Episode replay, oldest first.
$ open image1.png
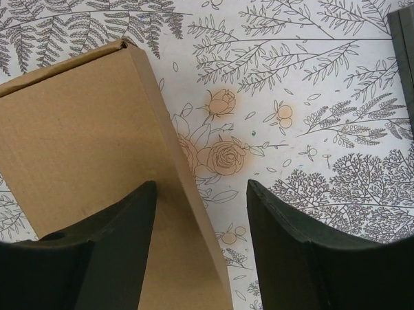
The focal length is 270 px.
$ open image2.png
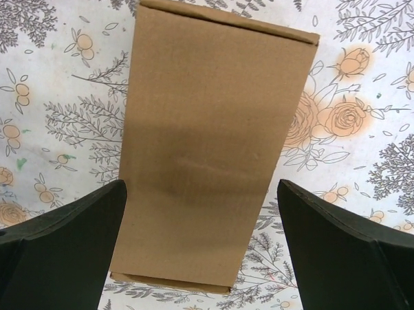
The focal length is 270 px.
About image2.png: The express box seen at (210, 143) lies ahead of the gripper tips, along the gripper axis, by 2.0 cm.
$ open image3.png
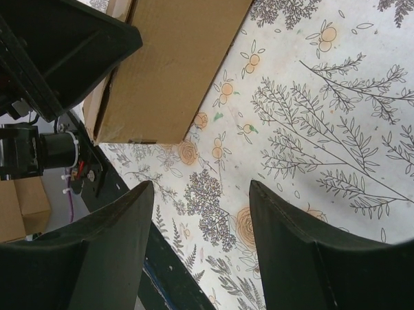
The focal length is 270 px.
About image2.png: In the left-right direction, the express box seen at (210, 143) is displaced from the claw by 0.5 cm right.
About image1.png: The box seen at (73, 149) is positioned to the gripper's left.
